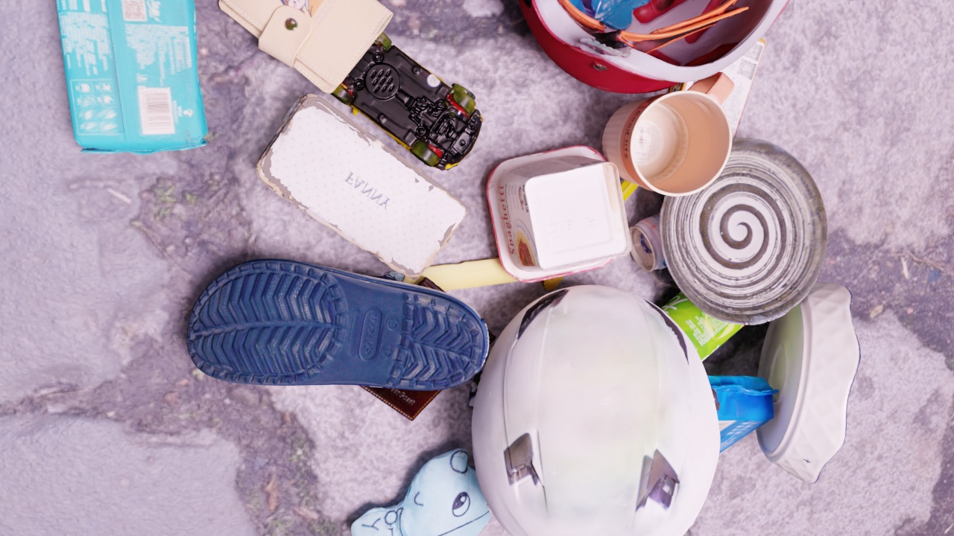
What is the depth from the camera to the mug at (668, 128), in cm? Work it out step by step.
Opposite edges: (602, 135), (732, 135)
True size across the view: about 11.2 cm
Size in the image = 732 - 602 = 130 px
Focal length: about 680 px
Depth = focal length * true size / size in the image = 680 * 11.2 / 130 = 58.6 cm
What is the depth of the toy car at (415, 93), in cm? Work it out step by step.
Opposite edges: (357, 62), (473, 146)
True size across the view: about 12.1 cm
Size in the image = sqrt((473 - 357)^2 + (146 - 62)^2) = 143 px
Depth = focal length * true size / size in the image = 680 * 12.1 / 143 = 57.5 cm
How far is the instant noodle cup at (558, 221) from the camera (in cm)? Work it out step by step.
Opposite edges: (493, 226), (623, 200)
True size across the view: about 11.6 cm
Size in the image = sqrt((623 - 493)^2 + (226 - 200)^2) = 133 px
Depth = focal length * true size / size in the image = 680 * 11.6 / 133 = 59.3 cm
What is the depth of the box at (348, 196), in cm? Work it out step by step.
Opposite edges: (279, 130), (440, 249)
True size across the view: about 17.3 cm
Size in the image = sqrt((440 - 279)^2 + (249 - 130)^2) = 200 px
Depth = focal length * true size / size in the image = 680 * 17.3 / 200 = 58.8 cm
